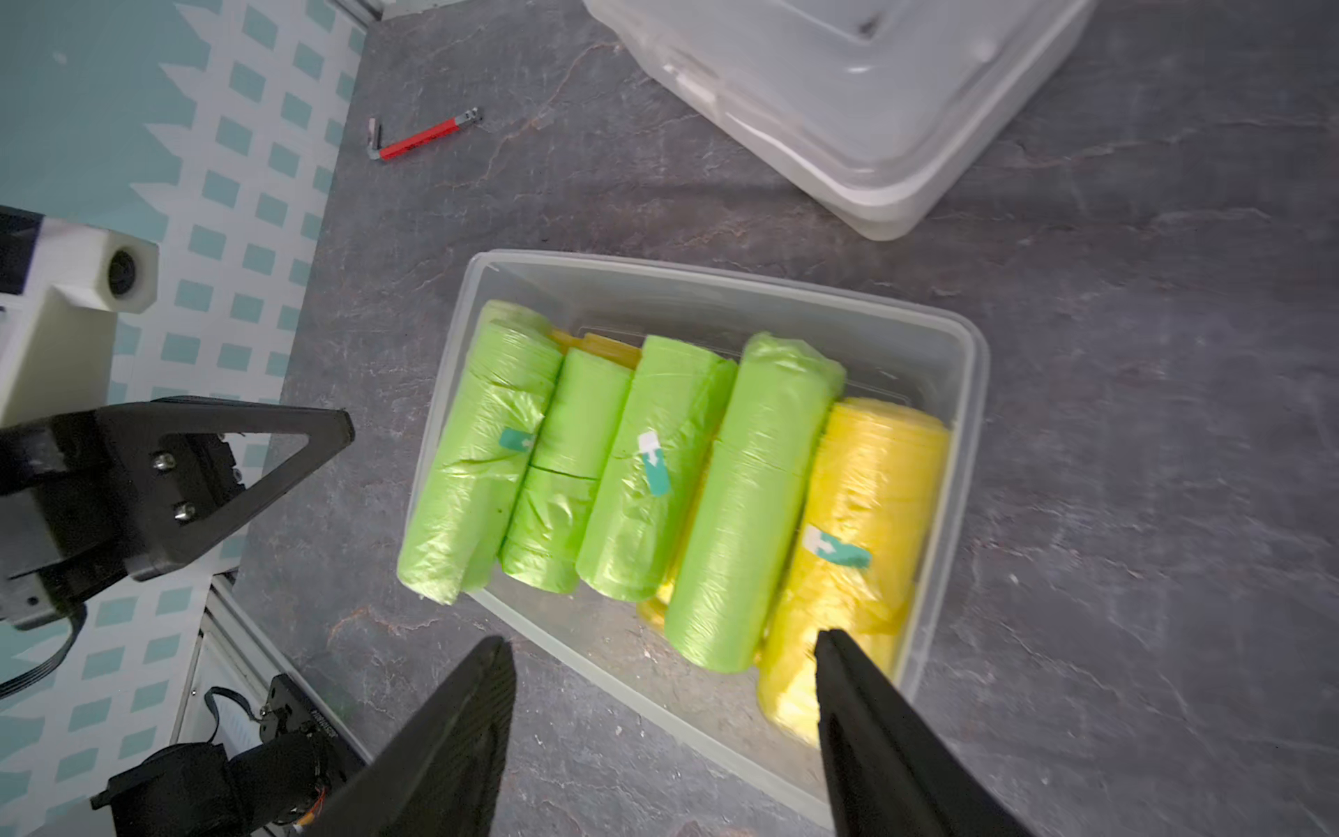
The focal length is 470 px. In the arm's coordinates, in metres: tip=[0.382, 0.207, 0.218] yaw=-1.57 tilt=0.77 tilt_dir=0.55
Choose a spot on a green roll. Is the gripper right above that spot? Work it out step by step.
Green roll: at (788, 385)
Where the gripper would land: (792, 575)
Offset right in the picture ≈ 0.004 m
Offset up in the picture ≈ 0.077 m
Picture right, in the arm's axes = (cos(yaw), sin(yaw)) = (cos(-1.57), sin(-1.57)) = (0.001, -1.000)
Picture up, in the arm's axes = (-sin(yaw), cos(yaw)) = (1.000, 0.001)
Move = offset right × picture right + offset up × picture up = 0.004 × (0.001, -1.000) + 0.077 × (1.000, 0.001) = (0.077, -0.004) m
Target = tip + move = (0.382, 0.207) + (0.077, -0.004) = (0.459, 0.203) m
Distance to move = √(0.077² + (-0.004)²) = 0.077 m
Lined up (within 0.02 m)? 0.077 ≥ 0.02, so no
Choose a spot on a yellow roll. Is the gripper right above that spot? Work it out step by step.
Yellow roll: at (881, 455)
Where the gripper would land: (792, 575)
Offset right in the picture ≈ 0.039 m
Offset up in the picture ≈ 0.048 m
Picture right, in the arm's axes = (cos(yaw), sin(yaw)) = (cos(-1.57), sin(-1.57)) = (0.001, -1.000)
Picture up, in the arm's axes = (-sin(yaw), cos(yaw)) = (1.000, 0.001)
Move = offset right × picture right + offset up × picture up = 0.039 × (0.001, -1.000) + 0.048 × (1.000, 0.001) = (0.048, -0.039) m
Target = tip + move = (0.382, 0.207) + (0.048, -0.039) = (0.430, 0.168) m
Distance to move = √(0.048² + (-0.039)²) = 0.062 m
Lined up (within 0.02 m)? 0.062 ≥ 0.02, so no
